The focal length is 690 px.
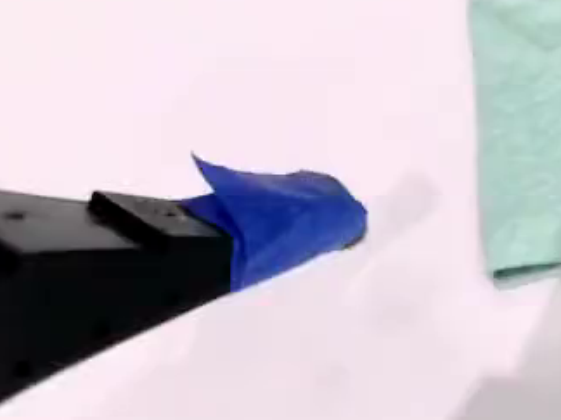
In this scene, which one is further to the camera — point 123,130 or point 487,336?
point 123,130

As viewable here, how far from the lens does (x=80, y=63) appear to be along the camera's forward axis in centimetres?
31.6

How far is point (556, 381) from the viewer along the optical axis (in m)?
0.14

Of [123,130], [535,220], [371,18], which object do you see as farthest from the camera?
[123,130]

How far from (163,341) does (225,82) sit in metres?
0.09

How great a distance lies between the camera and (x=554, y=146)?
0.14 m

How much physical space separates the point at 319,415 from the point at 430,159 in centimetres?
7.5

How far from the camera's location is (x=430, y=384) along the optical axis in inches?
6.22

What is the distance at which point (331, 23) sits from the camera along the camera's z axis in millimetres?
204

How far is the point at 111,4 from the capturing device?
0.30 m

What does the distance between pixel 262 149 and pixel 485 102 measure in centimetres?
8.3

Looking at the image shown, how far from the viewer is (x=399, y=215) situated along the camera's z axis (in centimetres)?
17.4

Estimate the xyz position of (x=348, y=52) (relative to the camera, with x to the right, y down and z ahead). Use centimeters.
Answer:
(2.0, -4.5, 19.7)

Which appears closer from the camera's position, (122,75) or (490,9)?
(490,9)

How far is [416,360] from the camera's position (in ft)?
0.53

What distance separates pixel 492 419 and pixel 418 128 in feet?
0.24

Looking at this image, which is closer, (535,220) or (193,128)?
(535,220)

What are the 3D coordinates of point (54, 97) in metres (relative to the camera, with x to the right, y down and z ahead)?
(-0.099, -0.050, 0.329)

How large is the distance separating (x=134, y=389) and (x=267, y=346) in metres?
0.07

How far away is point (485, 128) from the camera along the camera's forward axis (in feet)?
0.50

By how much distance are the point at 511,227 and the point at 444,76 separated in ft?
0.15

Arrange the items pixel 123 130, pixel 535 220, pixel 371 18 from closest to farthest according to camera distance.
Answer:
1. pixel 535 220
2. pixel 371 18
3. pixel 123 130

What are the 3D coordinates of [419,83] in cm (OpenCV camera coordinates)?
(3.6, -3.3, 17.6)
